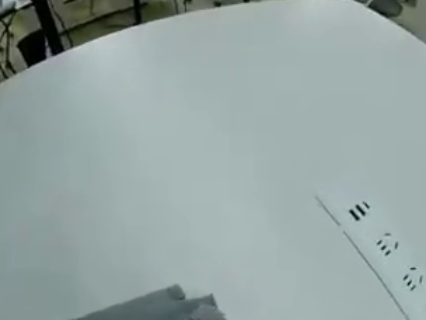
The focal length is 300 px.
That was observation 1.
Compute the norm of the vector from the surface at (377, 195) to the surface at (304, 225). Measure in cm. approx 9.4cm
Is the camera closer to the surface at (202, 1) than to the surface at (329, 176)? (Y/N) N
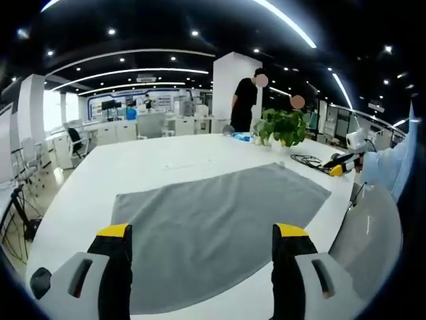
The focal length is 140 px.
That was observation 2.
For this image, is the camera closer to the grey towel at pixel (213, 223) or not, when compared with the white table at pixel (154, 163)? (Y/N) Y
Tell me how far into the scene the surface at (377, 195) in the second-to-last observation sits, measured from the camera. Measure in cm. 26.7cm or so.
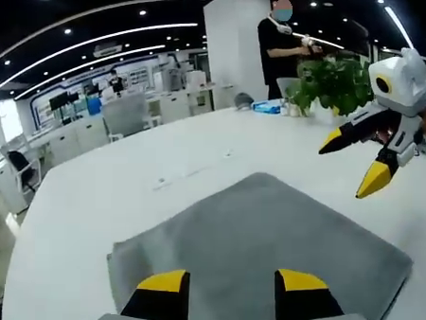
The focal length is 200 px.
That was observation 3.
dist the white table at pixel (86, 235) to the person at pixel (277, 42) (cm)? That's roughly 180.4cm.
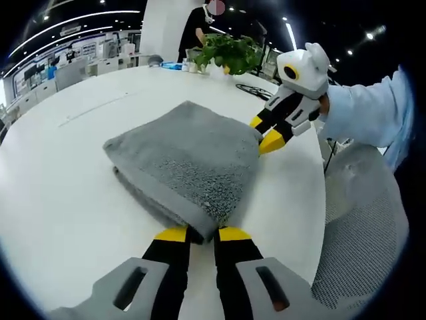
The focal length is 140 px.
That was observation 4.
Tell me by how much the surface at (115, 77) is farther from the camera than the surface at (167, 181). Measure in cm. About 41.0cm further away.
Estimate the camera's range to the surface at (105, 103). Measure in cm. That's 29.6cm.
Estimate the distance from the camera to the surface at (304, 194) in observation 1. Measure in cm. It's about 26.6cm away.
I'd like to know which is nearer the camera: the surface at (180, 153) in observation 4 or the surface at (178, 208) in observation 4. I'd say the surface at (178, 208) in observation 4.
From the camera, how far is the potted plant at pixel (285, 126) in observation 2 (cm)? It's roughly 77.0cm from the lens.
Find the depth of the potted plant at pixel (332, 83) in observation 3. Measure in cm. 65.5cm from the camera.
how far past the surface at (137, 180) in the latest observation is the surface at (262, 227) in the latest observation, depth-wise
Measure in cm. 2.9cm behind.
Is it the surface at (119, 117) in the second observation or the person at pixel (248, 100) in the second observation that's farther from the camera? I think the surface at (119, 117) in the second observation.
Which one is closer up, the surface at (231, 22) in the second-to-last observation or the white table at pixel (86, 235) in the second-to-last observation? The white table at pixel (86, 235) in the second-to-last observation is closer.
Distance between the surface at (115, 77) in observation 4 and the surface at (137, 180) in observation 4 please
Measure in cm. 75.7cm or so.
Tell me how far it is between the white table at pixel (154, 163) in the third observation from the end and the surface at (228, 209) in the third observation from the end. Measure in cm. Estimated: 41.1cm.
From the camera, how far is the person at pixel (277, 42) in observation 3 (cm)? Maybe 145.2cm.
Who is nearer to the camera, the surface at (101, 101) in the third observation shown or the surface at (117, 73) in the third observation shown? It looks like the surface at (101, 101) in the third observation shown is nearer.
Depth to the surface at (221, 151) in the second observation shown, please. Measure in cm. 81.9cm, roughly.
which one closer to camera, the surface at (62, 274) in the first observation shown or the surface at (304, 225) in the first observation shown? I'd say the surface at (62, 274) in the first observation shown.
